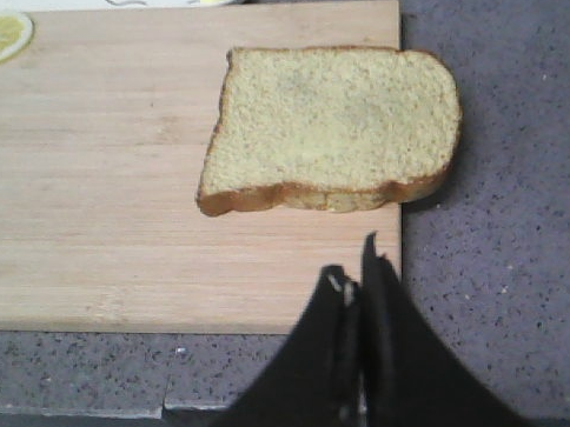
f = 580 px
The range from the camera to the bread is 33 cm.
